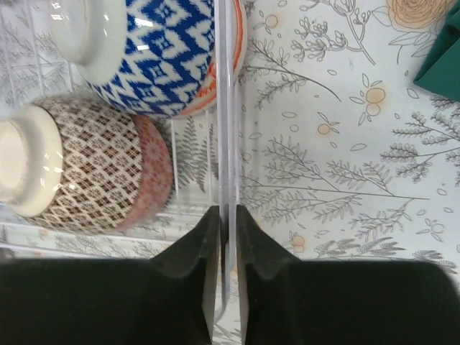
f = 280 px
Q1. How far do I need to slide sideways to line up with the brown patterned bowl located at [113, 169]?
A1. 3.1 in to the left

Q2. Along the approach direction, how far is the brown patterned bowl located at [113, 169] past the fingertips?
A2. 1.8 in

